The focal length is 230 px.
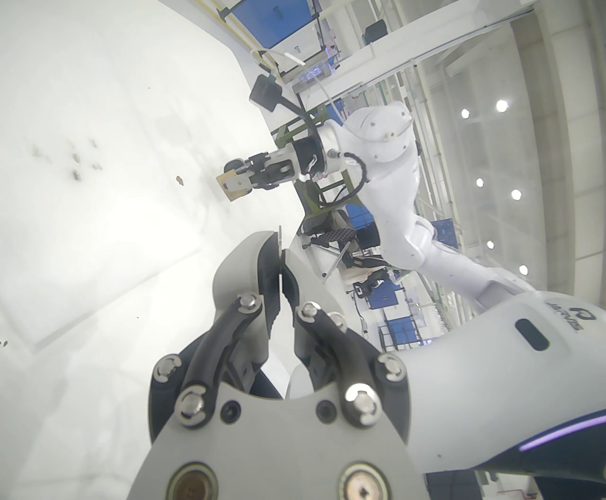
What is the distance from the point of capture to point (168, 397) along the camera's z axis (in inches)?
2.58

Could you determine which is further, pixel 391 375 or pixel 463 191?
pixel 463 191

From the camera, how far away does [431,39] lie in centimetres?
327.9

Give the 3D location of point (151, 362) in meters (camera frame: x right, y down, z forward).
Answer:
(-0.129, 0.105, 0.209)

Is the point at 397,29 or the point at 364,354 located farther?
the point at 397,29

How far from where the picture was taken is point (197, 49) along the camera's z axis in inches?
18.96

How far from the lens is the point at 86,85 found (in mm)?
222

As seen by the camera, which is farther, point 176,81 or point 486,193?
point 486,193

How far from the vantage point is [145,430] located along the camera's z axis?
18.6 cm

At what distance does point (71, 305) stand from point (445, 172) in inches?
231.12

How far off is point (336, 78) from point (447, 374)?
17.032 ft

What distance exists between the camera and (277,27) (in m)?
3.23

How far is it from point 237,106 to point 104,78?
1.333 feet

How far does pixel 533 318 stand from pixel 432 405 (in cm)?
21.8

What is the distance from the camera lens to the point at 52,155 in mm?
178

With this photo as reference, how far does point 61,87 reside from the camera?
0.645 feet

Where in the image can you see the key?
(280, 234)

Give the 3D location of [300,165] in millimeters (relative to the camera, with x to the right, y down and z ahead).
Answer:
(21, -131, 338)
